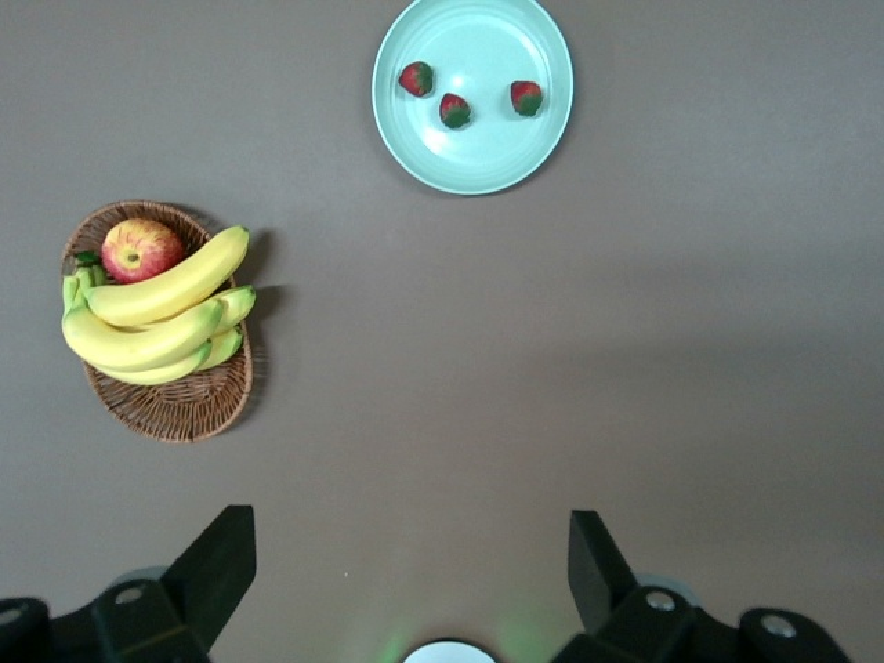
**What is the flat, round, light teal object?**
A plate

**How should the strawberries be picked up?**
Grip them gently, because they are soft and bruise easily.

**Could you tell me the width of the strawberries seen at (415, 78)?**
1.3 inches.

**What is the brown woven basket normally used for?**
It is used for holding and storing food or other small items.

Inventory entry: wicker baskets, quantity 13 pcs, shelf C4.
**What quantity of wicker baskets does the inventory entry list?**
13 pcs

